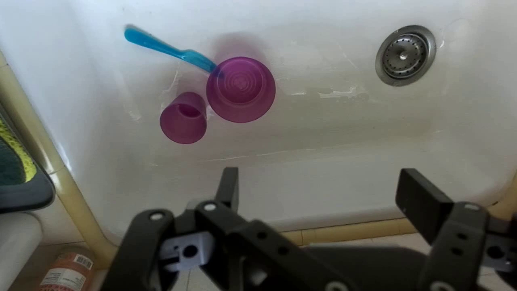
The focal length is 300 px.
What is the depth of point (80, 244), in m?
0.499
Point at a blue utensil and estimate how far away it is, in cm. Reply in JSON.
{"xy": [161, 46], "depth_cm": 50.0}
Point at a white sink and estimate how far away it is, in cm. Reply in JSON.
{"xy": [323, 186], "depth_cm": 58.1}
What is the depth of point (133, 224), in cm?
10.4
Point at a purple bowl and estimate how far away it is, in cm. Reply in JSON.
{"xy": [242, 113], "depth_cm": 54.9}
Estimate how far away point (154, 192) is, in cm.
59.9
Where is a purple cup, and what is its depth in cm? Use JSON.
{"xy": [182, 129], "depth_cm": 52.6}
